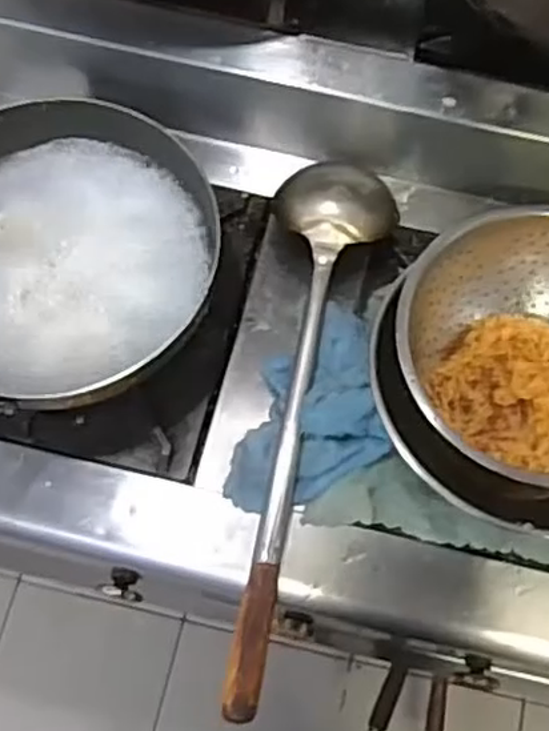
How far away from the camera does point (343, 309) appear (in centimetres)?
78.6

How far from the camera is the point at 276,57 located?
0.78 metres

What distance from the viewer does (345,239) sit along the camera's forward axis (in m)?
0.77

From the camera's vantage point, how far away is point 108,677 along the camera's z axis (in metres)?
1.39

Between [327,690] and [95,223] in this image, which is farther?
[327,690]

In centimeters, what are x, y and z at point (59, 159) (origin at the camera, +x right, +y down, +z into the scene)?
(-19.7, -18.7, 77.9)

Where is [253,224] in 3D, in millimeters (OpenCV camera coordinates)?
(-20, -137, 827)

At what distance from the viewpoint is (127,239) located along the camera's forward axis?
29.50 inches

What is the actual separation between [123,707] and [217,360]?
88.5 centimetres

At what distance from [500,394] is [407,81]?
29.7cm

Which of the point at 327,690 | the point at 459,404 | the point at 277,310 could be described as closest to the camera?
the point at 459,404

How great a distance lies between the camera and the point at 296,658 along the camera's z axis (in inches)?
56.20

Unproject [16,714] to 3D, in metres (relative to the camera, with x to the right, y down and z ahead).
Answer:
(-0.436, 0.594, 1.384)

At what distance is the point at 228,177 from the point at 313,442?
0.29 m

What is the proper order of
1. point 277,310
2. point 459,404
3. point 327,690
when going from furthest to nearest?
point 327,690, point 277,310, point 459,404

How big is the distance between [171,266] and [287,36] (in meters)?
0.24

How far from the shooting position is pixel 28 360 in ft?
2.31

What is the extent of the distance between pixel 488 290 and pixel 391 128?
7.90 inches

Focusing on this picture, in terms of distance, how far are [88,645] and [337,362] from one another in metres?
0.91

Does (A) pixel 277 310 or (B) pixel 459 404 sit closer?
(B) pixel 459 404

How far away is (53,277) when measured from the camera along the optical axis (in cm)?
73.4

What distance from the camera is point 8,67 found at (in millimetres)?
915
